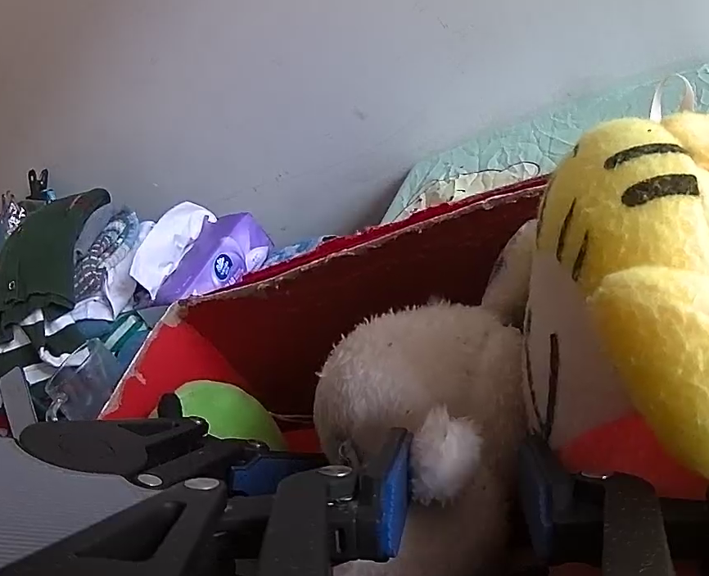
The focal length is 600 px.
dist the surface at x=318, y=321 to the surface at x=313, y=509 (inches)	7.9
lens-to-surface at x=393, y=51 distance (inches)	23.6
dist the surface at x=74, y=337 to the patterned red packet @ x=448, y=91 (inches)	Not in frame.
